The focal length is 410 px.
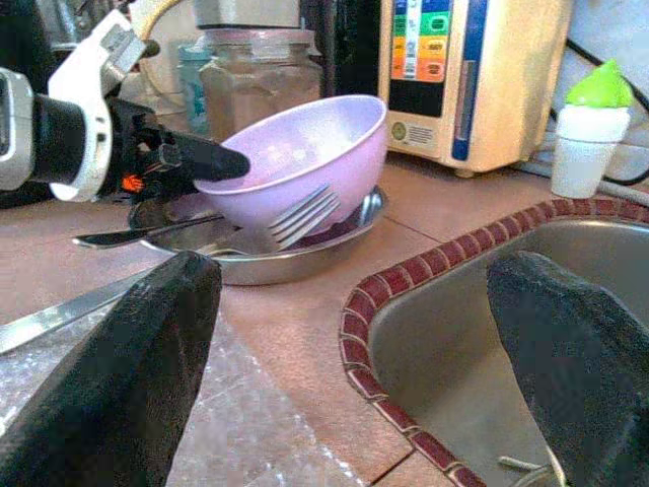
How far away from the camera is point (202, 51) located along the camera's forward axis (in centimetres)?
43.8

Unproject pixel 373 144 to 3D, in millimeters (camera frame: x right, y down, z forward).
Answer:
(30, -57, 248)

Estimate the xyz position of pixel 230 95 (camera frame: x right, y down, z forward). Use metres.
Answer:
(-0.095, -0.146, 0.419)

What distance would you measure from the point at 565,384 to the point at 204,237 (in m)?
0.25

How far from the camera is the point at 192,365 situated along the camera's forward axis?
7.9 centimetres

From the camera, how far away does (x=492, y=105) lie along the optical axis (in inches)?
14.02

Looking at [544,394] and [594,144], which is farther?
[594,144]

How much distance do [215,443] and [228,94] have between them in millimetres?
357

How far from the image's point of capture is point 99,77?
22.9cm

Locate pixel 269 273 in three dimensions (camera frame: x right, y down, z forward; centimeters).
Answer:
(-3.1, 2.0, 23.3)

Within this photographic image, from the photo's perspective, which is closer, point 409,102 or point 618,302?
point 618,302

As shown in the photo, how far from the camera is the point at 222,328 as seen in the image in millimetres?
210

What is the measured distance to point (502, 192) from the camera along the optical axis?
15.11 inches

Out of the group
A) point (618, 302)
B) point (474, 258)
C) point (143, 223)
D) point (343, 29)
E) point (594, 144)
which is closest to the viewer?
point (618, 302)

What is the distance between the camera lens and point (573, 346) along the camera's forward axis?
7.1 centimetres

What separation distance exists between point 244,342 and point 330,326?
44 millimetres

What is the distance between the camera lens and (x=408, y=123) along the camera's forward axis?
1.367ft

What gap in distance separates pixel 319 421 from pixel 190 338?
0.323 feet

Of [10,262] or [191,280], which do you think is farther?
[10,262]

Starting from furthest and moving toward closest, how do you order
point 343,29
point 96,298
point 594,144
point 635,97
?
point 343,29, point 635,97, point 594,144, point 96,298

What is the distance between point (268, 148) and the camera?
1.108ft

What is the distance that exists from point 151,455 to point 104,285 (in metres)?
0.21

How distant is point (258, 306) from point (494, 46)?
285mm
